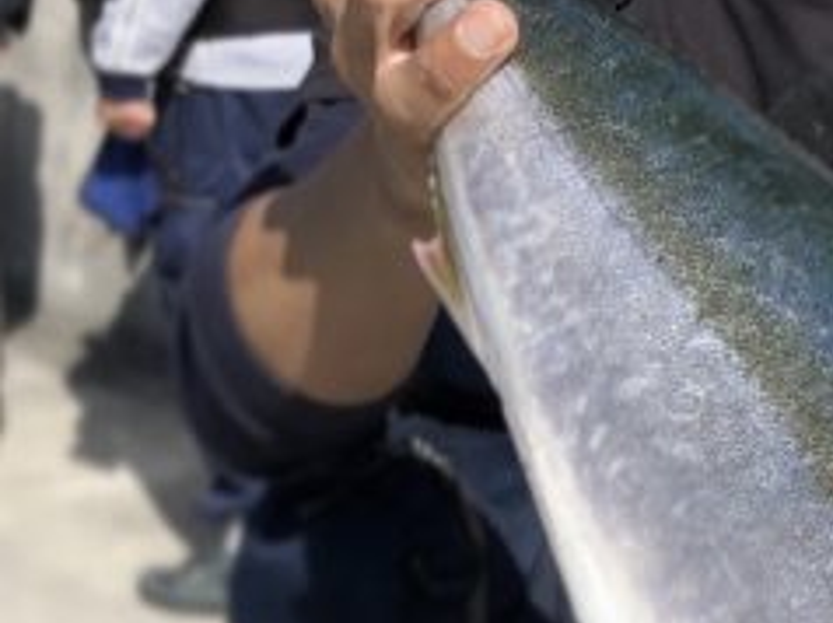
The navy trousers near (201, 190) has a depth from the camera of 484.2 cm.
